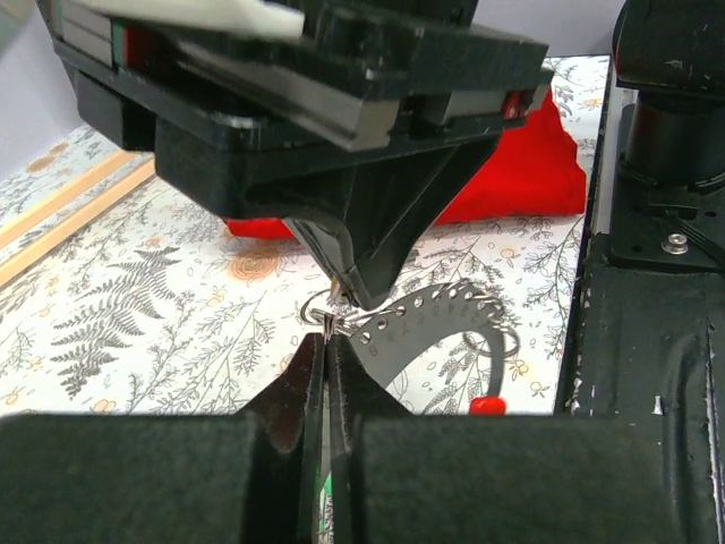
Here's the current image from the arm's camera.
checking depth order, the point at 598,53 or the point at 610,207 nearer the camera? the point at 610,207
checking depth order, the point at 320,162 or the point at 41,219 nearer the camera? the point at 320,162
checking depth order, the point at 363,139 or the point at 587,288 nearer the camera? the point at 363,139
what is distance of the point at 303,298 to the camera
Answer in centimetres. Round it. approximately 35 centimetres
